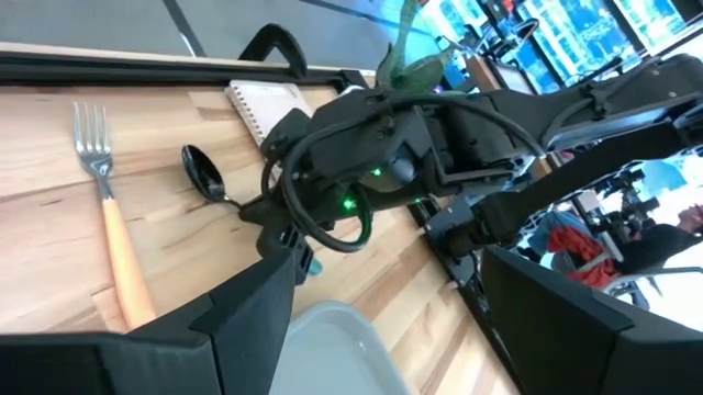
the spiral notebook near column 269, row 104 left-right offset from the gripper axis	left by 127 millimeters
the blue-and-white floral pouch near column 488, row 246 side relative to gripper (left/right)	no blue-and-white floral pouch in view
